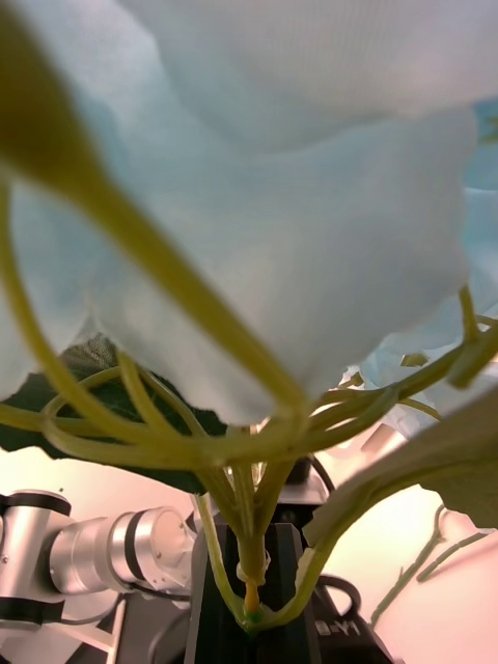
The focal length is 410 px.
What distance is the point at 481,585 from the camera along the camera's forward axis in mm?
371

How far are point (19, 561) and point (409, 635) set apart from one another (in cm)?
37.9

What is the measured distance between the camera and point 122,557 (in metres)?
0.358

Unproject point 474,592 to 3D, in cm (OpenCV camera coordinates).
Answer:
(21.4, 24.1, 37.3)

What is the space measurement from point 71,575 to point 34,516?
66mm

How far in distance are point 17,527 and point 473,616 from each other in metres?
0.425

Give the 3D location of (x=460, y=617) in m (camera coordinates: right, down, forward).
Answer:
(0.199, 0.261, 0.370)

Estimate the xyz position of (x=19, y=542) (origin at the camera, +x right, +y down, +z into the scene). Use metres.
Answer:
(-0.208, 0.193, 0.373)

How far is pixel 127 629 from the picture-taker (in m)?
2.469

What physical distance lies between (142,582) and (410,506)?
0.317 m

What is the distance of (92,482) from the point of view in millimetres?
2479

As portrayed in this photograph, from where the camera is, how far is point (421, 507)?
47.3cm

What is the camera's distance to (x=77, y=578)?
0.379m

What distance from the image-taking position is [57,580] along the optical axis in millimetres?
385

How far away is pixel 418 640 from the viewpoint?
0.387m

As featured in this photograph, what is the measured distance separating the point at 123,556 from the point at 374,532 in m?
0.312

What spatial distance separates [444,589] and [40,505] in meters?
0.406

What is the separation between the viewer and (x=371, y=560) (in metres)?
0.484
